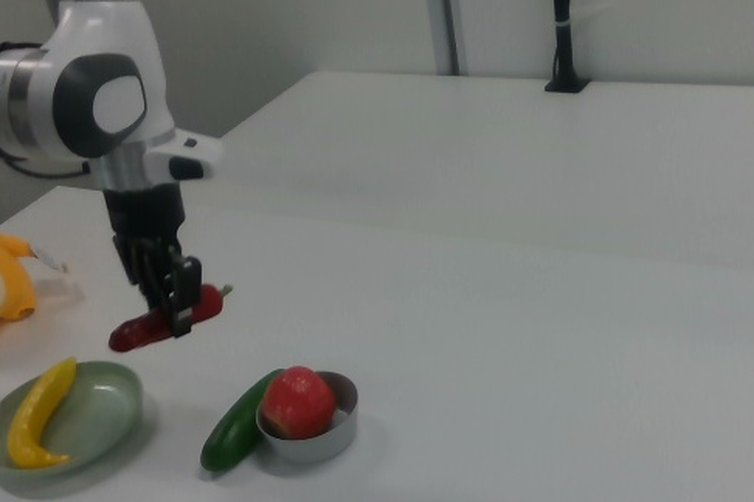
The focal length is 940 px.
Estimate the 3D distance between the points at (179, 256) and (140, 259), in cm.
6.4
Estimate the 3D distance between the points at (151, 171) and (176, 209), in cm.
6.0
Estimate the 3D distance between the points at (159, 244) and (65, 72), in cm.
22.1
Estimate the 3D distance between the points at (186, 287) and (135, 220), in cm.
8.5
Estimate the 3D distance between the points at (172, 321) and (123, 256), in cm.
9.7
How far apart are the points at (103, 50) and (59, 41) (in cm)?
3.7
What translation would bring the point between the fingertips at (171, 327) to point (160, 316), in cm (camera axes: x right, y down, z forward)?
-1.5, -1.2, 0.9
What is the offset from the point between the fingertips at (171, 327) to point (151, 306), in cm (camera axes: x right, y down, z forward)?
-2.1, -2.4, -0.3
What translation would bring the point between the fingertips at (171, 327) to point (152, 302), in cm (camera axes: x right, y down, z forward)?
-2.0, -2.8, -0.3
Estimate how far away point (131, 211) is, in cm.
94.6
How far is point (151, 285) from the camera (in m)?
1.041
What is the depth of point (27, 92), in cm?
80.0
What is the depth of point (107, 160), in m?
0.915
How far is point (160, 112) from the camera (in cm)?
92.5
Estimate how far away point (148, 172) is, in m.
0.923
